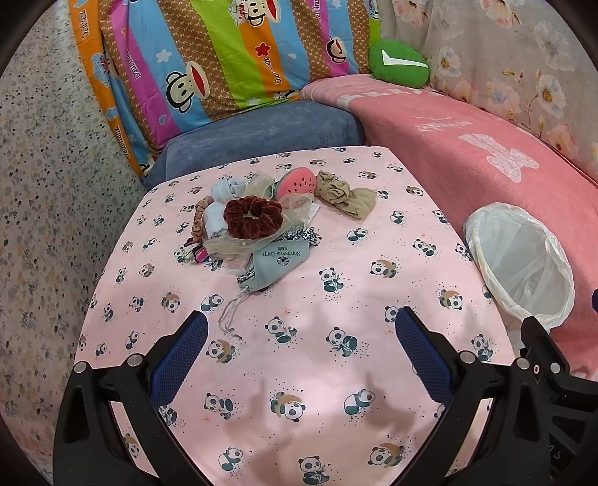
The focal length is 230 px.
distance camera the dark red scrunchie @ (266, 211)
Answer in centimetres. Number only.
31.4

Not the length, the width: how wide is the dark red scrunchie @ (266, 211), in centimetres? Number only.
8.1

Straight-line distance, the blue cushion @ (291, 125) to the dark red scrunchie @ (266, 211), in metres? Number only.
0.559

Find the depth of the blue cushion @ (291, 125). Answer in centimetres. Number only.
73.5

